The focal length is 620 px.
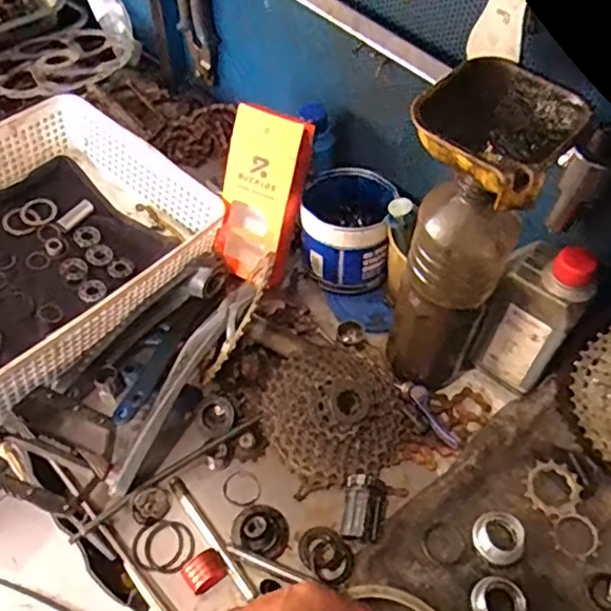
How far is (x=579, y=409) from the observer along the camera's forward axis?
56.8 centimetres

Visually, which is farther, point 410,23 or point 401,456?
point 401,456

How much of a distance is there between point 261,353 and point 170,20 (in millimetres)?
444

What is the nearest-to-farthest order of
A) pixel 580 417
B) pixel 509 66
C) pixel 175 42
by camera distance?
pixel 509 66 < pixel 580 417 < pixel 175 42

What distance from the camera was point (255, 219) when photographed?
0.686m

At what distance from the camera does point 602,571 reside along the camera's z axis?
530 millimetres

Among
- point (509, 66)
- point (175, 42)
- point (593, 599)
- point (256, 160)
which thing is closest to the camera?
point (509, 66)

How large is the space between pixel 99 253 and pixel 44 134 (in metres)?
0.160

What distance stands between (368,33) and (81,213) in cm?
37.4

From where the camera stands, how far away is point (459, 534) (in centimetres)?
54.7

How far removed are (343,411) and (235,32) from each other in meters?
0.467

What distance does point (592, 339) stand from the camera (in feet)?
1.774

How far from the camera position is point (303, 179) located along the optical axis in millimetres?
641

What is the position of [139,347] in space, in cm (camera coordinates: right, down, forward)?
(-17.2, 4.3, 64.6)

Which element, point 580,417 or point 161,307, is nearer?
point 580,417

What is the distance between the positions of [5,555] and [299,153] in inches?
45.65

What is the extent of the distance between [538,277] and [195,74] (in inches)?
20.47

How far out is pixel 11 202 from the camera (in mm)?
692

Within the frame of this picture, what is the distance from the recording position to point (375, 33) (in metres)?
0.530

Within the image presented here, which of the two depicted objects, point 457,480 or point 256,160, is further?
point 256,160

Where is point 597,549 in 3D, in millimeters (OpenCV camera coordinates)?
(254, 211, 541)

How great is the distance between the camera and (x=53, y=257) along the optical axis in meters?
0.666

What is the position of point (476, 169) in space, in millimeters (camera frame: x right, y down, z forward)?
(102, -81, 372)
